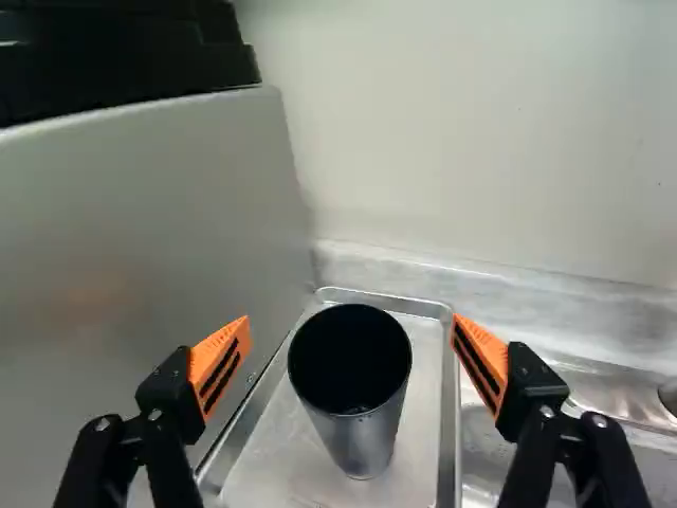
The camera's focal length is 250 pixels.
- distance from camera to point (140, 239): 6.5 in
- point (208, 15) compared to point (406, 238), nearer: Point (208, 15)
- camera depth of point (333, 115): 12.9 in
- point (168, 294) depth value: 7.4 in
